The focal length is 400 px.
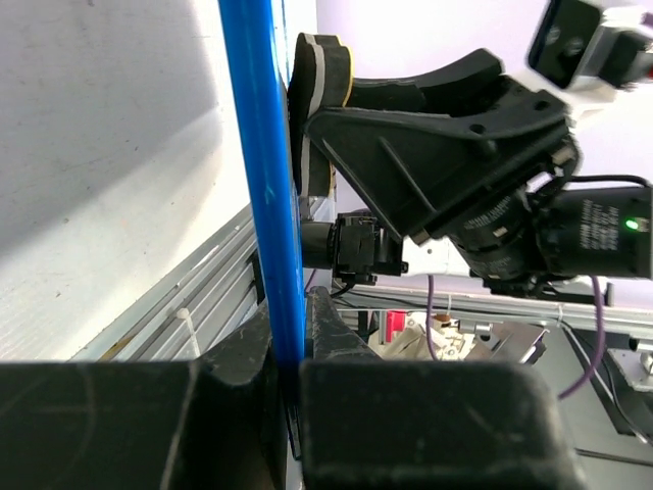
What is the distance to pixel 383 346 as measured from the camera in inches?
64.84

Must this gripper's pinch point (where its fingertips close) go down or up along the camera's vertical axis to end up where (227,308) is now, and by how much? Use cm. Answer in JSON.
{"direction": "down", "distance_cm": 4.2}

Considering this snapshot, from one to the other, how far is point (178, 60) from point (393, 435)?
1.029 feet

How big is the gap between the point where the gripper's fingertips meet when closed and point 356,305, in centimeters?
72.2

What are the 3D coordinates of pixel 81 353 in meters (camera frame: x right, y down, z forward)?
(-0.131, 0.058, 0.219)

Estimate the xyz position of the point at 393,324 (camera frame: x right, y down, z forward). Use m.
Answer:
(0.296, 0.298, 1.592)

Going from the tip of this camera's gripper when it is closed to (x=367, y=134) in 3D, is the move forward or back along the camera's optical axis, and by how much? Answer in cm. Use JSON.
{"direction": "forward", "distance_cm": 3.0}

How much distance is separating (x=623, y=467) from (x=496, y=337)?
7.568 feet

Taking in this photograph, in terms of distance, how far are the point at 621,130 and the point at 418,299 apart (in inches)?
17.68

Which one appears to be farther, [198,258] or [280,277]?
[198,258]

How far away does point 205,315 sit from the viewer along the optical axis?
353 mm

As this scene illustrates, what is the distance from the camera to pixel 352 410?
1.25 inches

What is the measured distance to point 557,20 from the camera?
0.215 metres

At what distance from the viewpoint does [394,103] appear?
0.213 metres

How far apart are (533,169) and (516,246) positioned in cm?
7.6

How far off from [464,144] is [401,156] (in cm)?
3.2

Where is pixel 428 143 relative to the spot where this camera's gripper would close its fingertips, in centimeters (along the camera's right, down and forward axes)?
(5.7, -6.7, 4.0)

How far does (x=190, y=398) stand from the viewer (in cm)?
3.9

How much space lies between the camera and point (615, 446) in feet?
8.554

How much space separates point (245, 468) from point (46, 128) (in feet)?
0.639

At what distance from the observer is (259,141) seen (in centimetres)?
6.0

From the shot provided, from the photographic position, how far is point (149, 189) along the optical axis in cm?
26.4

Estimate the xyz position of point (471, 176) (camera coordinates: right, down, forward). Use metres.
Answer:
(0.076, -0.036, 0.198)

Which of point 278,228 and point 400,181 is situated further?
point 400,181

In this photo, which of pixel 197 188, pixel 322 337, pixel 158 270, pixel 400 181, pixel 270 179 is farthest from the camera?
pixel 197 188

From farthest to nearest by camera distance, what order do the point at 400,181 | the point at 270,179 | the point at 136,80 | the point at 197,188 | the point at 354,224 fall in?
the point at 354,224 → the point at 197,188 → the point at 136,80 → the point at 400,181 → the point at 270,179

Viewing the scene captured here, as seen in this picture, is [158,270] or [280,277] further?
[158,270]
